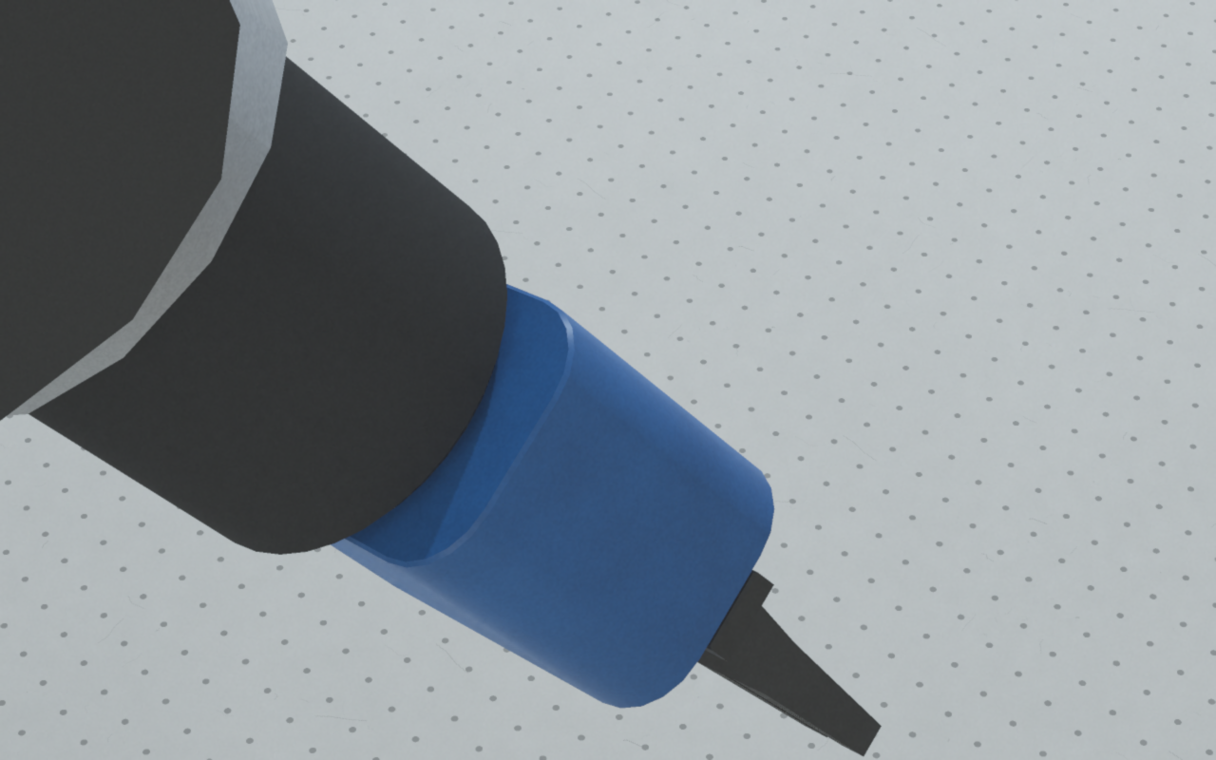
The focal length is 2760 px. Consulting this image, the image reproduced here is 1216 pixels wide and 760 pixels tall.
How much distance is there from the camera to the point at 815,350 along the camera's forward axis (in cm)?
93.8

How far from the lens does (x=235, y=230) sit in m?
0.388

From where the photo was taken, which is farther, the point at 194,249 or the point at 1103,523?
the point at 1103,523

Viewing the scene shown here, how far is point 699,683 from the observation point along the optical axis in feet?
2.740

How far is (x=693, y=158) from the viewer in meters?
1.010

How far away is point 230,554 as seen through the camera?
87.3cm

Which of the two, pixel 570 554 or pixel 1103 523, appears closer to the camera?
pixel 570 554

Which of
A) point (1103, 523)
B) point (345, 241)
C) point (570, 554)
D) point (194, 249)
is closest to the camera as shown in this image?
point (194, 249)

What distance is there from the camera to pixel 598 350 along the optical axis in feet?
1.414

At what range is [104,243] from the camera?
35.3cm

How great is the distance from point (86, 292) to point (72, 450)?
56.0 centimetres

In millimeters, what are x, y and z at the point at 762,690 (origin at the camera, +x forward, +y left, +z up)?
(511, -29, -58)

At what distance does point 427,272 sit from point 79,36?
97 millimetres

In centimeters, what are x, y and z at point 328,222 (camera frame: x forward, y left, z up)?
(40.1, 4.1, 2.3)

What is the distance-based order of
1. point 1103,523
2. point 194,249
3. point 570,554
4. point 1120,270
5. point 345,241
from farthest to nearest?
1. point 1120,270
2. point 1103,523
3. point 570,554
4. point 345,241
5. point 194,249

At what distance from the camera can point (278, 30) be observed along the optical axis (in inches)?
15.42

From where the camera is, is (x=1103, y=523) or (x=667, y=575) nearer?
(x=667, y=575)

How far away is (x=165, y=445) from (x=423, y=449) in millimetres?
40

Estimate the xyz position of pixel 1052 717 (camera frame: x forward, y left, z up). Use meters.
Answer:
(0.825, -0.133, -0.101)

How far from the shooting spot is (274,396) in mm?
403

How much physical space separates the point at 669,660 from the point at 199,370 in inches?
4.00

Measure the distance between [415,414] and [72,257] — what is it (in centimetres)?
8.0

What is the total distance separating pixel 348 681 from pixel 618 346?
0.168 metres
